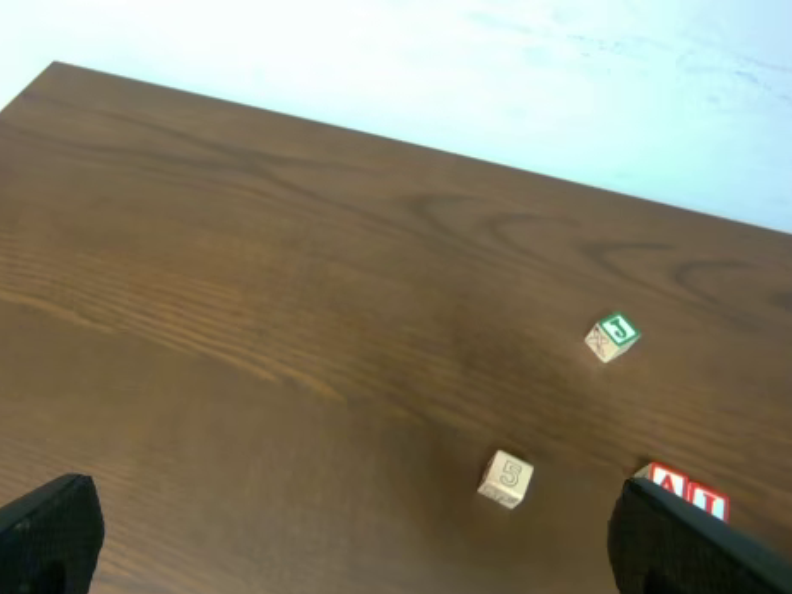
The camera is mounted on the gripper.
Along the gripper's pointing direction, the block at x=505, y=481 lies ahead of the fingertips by 25.2cm.
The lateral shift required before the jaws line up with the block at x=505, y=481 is 11.8cm right.
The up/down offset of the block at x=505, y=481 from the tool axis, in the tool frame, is 23.3cm down.
